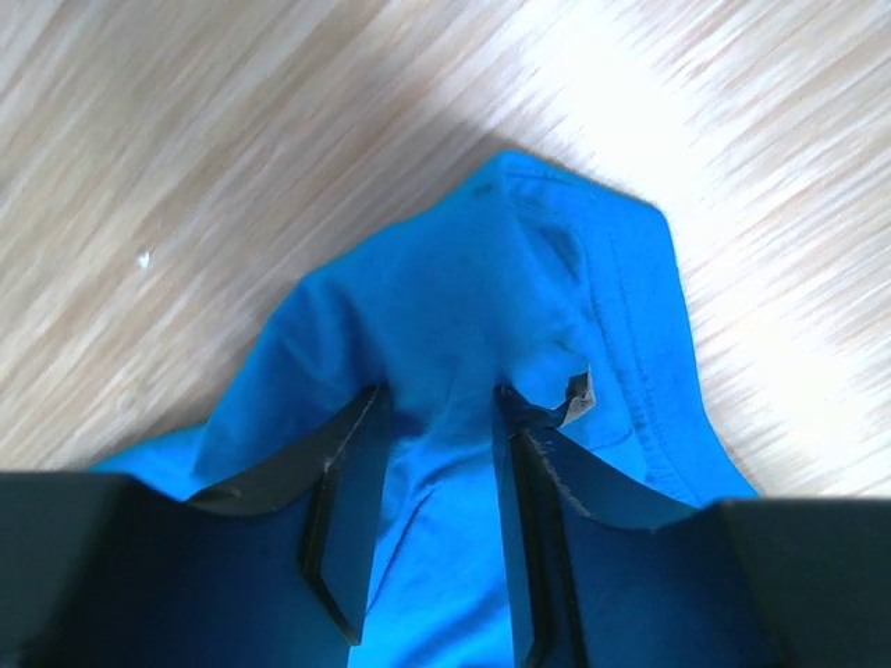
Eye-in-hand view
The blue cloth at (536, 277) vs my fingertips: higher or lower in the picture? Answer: higher
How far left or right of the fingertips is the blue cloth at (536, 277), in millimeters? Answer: right: 24
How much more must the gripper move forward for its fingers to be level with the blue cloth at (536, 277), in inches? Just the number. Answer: 0.4
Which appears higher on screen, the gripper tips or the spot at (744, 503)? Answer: the gripper tips
